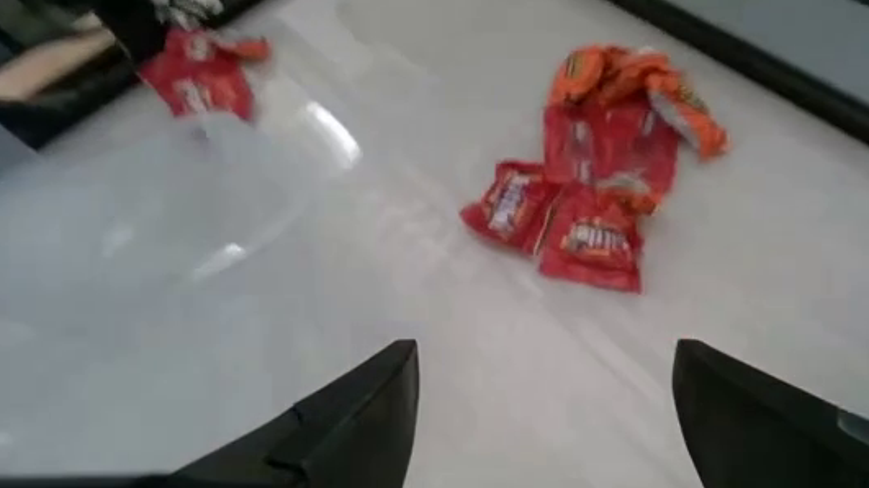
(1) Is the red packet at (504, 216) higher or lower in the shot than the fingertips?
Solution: higher
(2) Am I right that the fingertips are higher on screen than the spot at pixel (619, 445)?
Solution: yes
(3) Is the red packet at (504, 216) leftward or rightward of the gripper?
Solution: left
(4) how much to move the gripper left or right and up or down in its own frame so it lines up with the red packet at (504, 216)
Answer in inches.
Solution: left: 0.4 inches and down: 1.8 inches
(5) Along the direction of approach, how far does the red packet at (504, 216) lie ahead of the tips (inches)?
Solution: roughly 11.8 inches
